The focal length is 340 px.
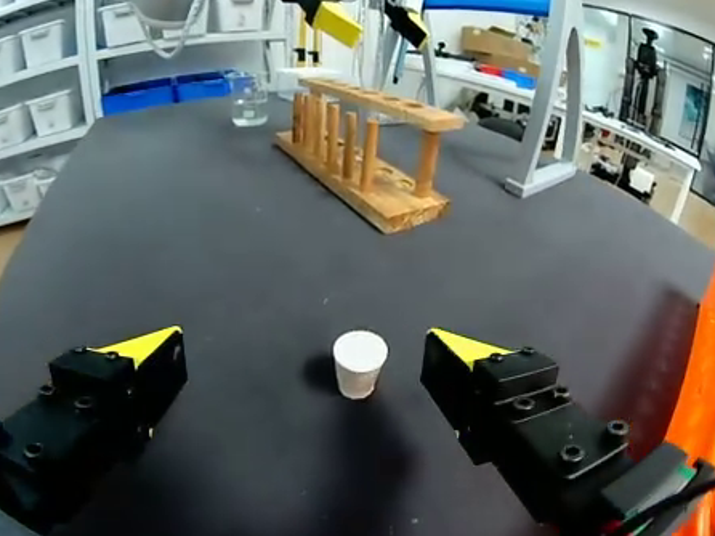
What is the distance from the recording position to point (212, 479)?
0.104m

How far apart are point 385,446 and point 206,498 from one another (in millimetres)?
73

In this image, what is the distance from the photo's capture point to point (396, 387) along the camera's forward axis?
149mm

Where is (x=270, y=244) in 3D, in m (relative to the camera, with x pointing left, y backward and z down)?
(0.060, -0.229, -0.016)

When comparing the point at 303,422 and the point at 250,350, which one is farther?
the point at 250,350

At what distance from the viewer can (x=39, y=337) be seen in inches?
5.02

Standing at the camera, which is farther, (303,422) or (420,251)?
(420,251)

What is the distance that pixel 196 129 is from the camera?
46.0 cm

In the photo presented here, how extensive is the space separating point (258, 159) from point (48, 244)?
24.4cm

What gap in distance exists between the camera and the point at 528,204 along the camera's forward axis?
0.312 m

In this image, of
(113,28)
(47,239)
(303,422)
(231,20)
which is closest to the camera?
(303,422)

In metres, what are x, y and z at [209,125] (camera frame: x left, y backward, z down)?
(0.240, -0.478, -0.229)

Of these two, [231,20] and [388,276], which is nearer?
[388,276]

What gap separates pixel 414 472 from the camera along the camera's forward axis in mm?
116

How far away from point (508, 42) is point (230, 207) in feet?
12.673

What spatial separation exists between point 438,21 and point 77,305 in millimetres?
3584

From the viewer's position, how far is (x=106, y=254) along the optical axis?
0.642 feet

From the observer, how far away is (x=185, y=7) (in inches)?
11.35

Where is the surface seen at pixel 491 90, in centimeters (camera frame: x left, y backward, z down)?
(-87.0, -176.7, -104.0)

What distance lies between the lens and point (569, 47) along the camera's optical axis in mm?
283

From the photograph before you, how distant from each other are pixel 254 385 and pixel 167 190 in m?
0.234

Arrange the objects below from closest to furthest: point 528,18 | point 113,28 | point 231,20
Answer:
point 113,28 → point 231,20 → point 528,18

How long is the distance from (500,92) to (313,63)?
48.29 inches
